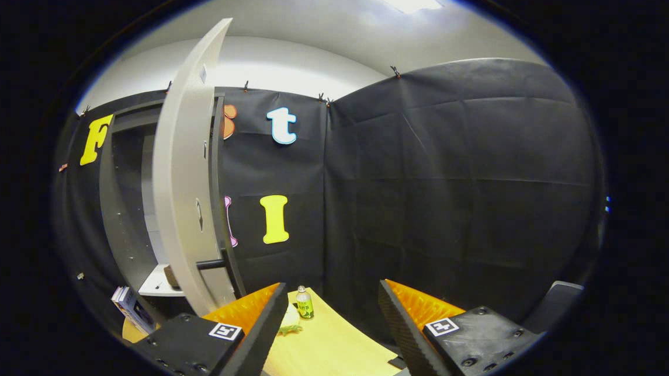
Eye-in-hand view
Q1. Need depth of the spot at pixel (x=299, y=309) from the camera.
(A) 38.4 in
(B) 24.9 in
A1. (B) 24.9 in

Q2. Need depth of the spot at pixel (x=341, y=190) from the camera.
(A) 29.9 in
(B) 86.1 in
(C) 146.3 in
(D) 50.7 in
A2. (D) 50.7 in

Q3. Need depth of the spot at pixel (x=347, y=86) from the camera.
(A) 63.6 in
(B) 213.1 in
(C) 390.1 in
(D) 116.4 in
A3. (A) 63.6 in

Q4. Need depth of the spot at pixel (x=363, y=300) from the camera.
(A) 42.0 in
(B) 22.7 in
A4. (A) 42.0 in

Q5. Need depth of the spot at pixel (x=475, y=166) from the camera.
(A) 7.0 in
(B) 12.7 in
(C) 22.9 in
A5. (C) 22.9 in

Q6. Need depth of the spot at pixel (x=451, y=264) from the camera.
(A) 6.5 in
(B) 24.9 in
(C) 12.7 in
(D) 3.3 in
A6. (B) 24.9 in

